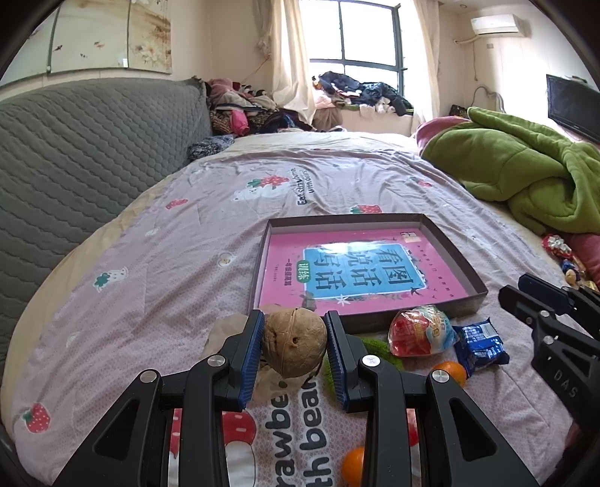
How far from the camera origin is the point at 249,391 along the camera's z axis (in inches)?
3.02

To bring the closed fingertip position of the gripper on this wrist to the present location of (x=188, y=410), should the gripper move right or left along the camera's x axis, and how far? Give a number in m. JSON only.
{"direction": "left", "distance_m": 0.031}

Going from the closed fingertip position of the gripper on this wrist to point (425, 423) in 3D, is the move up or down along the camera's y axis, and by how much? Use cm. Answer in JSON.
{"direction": "down", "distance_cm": 2.2}

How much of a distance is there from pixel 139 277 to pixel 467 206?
0.754m

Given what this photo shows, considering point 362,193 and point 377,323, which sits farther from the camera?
point 362,193

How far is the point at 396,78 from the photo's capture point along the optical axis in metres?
2.464

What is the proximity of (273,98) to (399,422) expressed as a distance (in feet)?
8.609

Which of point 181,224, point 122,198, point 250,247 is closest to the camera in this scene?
point 250,247

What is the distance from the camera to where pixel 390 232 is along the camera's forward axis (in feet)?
1.314

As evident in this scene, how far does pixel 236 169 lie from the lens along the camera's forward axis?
0.745 metres

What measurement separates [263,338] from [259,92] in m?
2.656

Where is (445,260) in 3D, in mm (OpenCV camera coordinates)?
(243, 5, 321)

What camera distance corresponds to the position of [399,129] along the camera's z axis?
243.2 centimetres

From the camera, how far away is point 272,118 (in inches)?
67.07

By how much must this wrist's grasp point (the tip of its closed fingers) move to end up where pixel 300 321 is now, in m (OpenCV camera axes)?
(0.002, -0.006, -0.028)

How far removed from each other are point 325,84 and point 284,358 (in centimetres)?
310.2

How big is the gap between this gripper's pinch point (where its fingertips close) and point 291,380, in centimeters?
8.4

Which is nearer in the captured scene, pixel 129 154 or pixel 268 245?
pixel 268 245

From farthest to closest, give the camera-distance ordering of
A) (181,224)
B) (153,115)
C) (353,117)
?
(353,117)
(153,115)
(181,224)

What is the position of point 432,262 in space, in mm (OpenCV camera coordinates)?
(218, 8, 324)

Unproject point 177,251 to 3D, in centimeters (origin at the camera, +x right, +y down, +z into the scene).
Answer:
(-21.9, -1.0, 38.7)

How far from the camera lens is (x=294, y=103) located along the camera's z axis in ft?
6.557

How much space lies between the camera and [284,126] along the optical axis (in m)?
1.791

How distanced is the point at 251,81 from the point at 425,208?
2.542 meters

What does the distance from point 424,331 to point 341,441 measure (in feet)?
0.402

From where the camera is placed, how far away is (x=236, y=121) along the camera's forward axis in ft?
5.093

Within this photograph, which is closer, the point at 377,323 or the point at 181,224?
the point at 377,323
